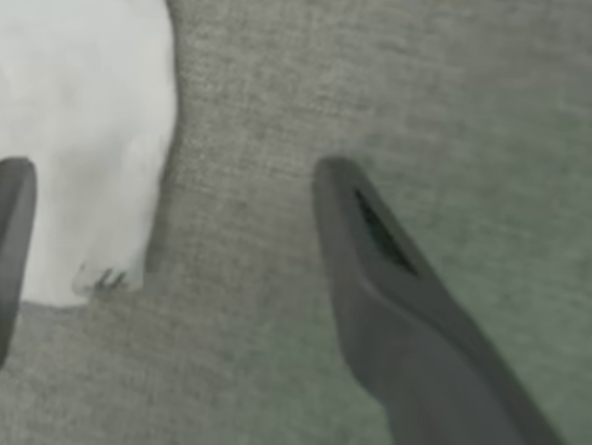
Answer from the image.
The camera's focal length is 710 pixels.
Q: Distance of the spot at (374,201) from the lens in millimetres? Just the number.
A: 102
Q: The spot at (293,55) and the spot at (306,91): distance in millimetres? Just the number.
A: 6
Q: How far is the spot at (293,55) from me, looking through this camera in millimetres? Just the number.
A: 111
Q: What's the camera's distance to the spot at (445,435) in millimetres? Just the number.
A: 80
